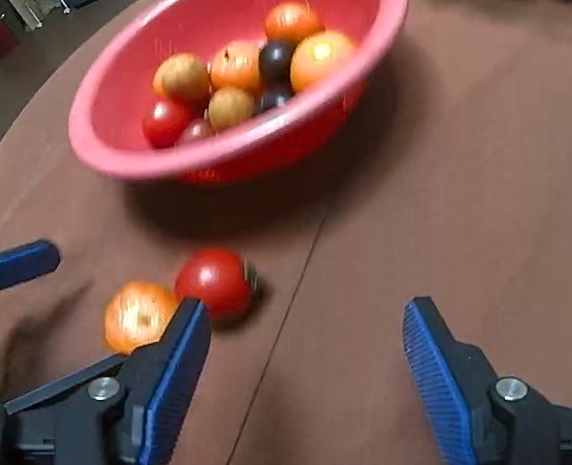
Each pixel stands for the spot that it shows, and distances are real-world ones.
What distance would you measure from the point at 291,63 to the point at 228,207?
7.9 centimetres

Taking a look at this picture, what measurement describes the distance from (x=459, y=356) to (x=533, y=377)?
0.061 m

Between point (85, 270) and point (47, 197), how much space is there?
98mm

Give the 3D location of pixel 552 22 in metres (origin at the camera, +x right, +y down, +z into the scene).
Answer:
(0.164, -0.127, 0.204)

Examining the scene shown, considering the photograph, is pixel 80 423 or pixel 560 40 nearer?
pixel 80 423

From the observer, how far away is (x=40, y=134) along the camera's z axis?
0.349m

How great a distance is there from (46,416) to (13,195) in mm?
303

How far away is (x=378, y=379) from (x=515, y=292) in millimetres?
60

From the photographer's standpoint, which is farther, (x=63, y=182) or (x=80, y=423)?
(x=63, y=182)

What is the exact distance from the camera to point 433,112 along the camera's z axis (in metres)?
0.199

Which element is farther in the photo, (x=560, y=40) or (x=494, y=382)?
(x=560, y=40)

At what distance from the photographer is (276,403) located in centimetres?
15.4

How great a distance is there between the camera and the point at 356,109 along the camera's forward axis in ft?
0.717

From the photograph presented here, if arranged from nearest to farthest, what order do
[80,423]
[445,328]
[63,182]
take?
[80,423], [445,328], [63,182]

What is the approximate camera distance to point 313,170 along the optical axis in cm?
20.6

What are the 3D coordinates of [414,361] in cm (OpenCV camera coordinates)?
(3.5, 3.6, 11.0)

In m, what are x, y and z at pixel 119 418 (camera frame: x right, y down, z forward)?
(-0.034, 0.038, 0.077)

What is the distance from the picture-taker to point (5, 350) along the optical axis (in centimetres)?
21.9

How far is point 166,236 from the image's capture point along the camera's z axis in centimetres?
21.7

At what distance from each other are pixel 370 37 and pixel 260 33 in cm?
13.9

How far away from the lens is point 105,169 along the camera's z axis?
0.563 ft

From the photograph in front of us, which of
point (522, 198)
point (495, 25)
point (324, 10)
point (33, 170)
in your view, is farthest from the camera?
point (33, 170)

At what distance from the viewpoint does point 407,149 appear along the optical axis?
0.193m
